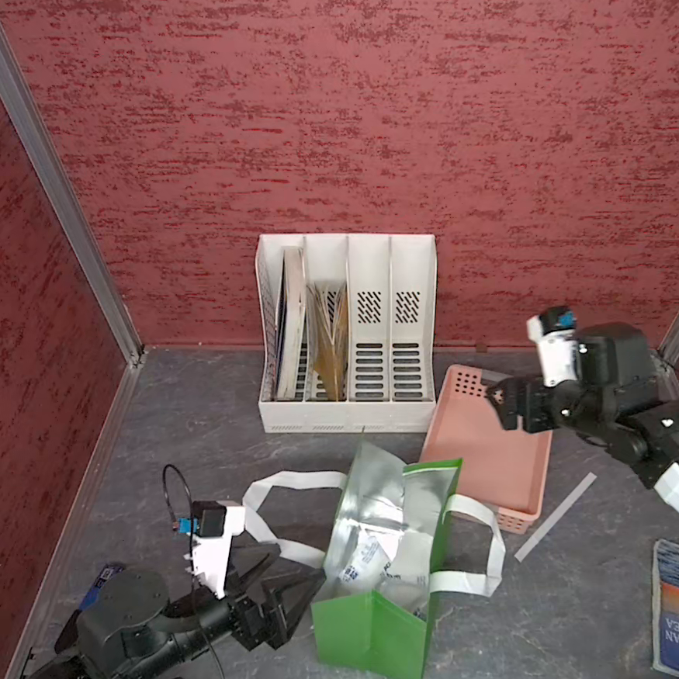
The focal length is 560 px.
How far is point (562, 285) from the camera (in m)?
1.144
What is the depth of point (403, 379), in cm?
118.6
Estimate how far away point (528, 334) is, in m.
0.698
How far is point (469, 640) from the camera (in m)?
0.850
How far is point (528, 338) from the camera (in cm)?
69.7
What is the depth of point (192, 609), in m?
0.550
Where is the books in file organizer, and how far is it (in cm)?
(303, 310), 95.6 cm
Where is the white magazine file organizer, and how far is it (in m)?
(351, 344), 1.221 m
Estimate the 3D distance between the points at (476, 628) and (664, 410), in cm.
48.6
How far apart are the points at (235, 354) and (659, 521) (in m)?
0.894
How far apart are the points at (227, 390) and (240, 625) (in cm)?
67.7
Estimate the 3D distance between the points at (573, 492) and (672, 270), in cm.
49.2
